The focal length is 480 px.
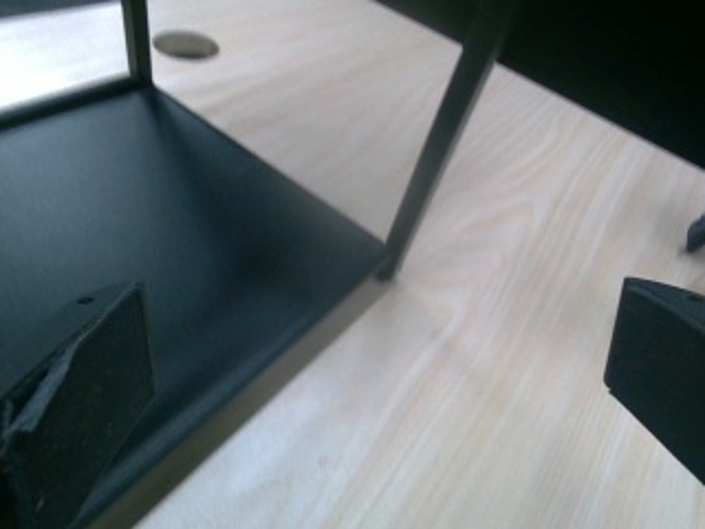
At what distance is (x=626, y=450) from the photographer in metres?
0.206

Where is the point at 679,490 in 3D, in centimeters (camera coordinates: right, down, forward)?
(13.4, 9.3, 20.1)

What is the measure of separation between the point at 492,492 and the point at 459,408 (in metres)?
0.035

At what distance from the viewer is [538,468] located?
0.191 metres

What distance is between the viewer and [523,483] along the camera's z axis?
18.5cm

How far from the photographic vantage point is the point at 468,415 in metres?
0.202

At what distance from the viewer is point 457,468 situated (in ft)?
0.603

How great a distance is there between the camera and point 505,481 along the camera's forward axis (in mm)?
184

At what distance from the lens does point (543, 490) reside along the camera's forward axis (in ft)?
0.607

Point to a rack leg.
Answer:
[437,133]

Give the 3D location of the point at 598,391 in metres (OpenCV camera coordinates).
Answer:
(0.113, 0.059, 0.225)

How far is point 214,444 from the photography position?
0.553 feet
